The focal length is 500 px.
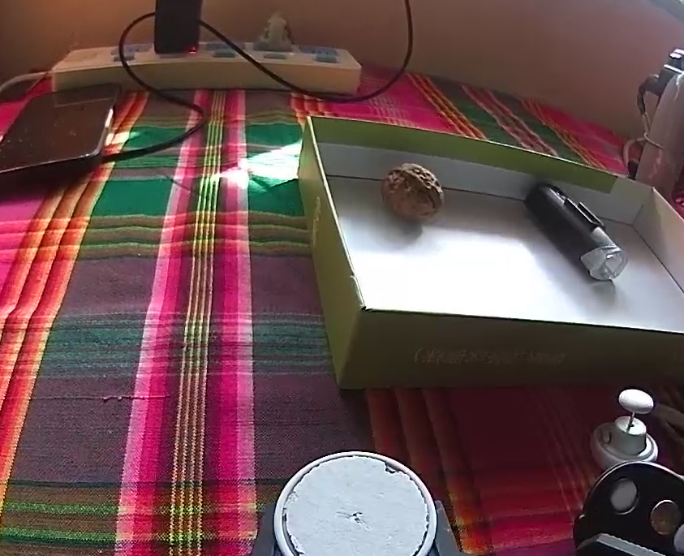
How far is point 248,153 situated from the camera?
11.06 inches

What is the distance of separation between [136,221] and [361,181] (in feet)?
0.388

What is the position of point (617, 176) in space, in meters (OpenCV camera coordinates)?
(0.178, -0.075, 0.291)

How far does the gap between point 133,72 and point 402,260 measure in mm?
282

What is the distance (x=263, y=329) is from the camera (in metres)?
0.175

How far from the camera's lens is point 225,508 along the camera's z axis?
121 mm

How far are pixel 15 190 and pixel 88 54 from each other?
0.693 feet

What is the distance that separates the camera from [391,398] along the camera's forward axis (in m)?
0.160

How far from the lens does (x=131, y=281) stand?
0.186 meters

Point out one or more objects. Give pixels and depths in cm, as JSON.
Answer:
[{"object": "green canister", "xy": [354, 545], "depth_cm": 8.9}, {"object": "plaid tablecloth", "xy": [28, 366], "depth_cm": 14.6}]

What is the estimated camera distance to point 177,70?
36.1cm

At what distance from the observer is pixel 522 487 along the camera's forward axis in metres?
0.141

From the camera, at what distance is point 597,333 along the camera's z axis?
15.9cm

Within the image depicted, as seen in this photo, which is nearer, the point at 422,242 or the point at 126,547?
the point at 126,547

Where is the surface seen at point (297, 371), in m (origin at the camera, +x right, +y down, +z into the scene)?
(-0.015, 0.031, 0.163)

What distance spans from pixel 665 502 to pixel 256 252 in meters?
0.180

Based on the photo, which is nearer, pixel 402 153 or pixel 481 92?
pixel 402 153

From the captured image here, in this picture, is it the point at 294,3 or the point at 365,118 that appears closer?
the point at 365,118
